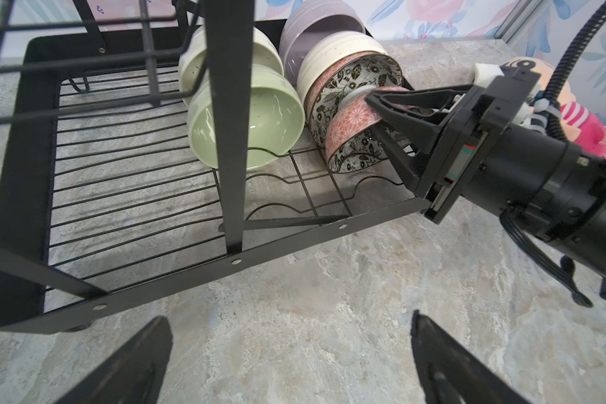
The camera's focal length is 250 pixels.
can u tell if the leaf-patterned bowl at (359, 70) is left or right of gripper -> Right, judging by the image.
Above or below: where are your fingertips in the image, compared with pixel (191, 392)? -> The fingertips appear above pixel (191, 392) in the image.
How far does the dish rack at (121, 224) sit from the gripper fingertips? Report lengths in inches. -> approx 9.3 in
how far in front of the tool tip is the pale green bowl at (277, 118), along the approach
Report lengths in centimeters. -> About 21.3 cm, forward only.
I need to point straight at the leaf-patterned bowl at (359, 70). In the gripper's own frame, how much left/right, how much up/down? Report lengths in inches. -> It's 3.2 in to the right and 2.5 in up.
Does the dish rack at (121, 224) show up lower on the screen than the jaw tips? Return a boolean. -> False.
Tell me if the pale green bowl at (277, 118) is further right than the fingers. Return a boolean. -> false
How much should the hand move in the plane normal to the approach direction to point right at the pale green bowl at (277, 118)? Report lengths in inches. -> The sideways and vertical offset from the gripper's axis to the pale green bowl at (277, 118) is 0.7 in to the left and 0.9 in up.
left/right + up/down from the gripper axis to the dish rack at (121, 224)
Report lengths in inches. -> The alignment correction needed for the dish rack at (121, 224) in the gripper's own frame is 6.8 in to the left and 2.4 in down.
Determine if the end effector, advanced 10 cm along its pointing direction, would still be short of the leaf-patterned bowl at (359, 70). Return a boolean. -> true
